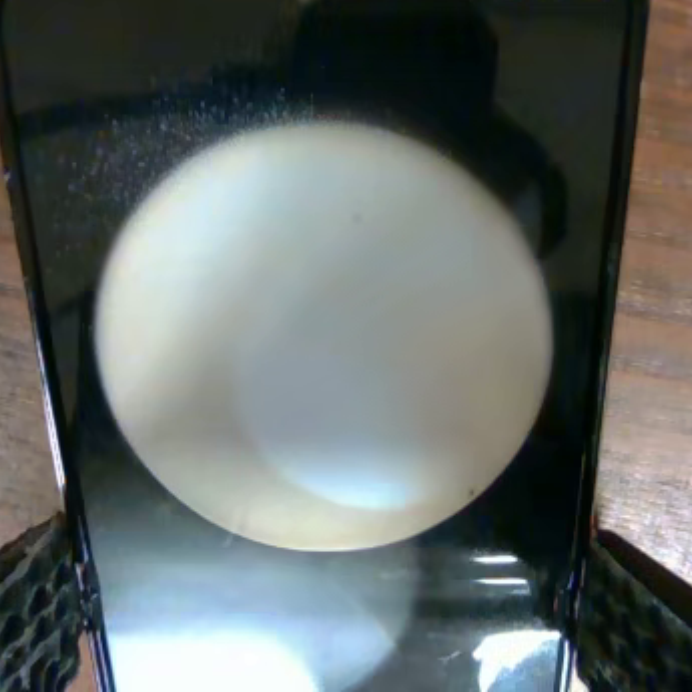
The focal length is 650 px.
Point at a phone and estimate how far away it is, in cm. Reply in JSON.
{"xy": [151, 61], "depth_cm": 7.8}
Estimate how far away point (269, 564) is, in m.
0.094
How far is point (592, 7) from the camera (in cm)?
7.5
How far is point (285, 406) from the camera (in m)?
0.085
